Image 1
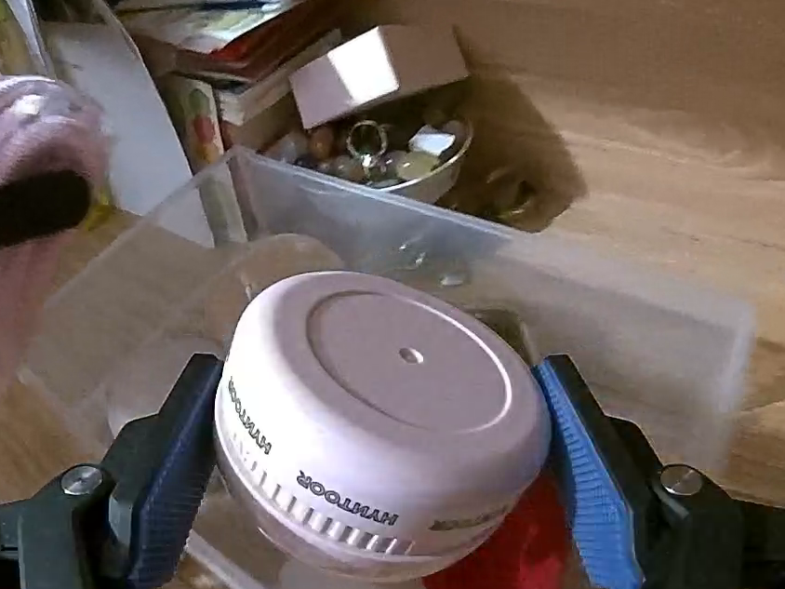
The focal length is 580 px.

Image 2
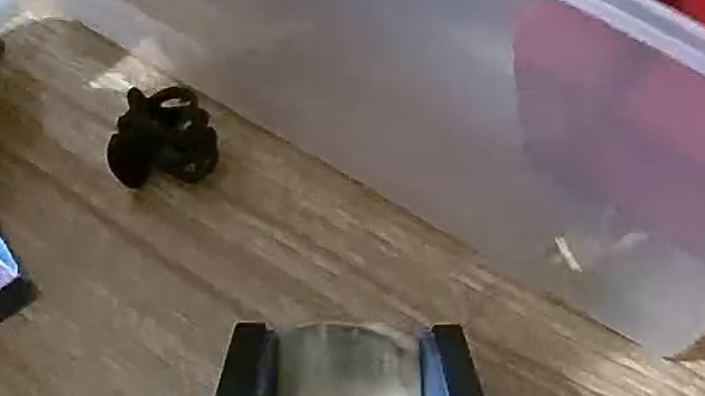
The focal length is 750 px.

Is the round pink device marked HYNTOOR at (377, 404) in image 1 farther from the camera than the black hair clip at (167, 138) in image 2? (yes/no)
no
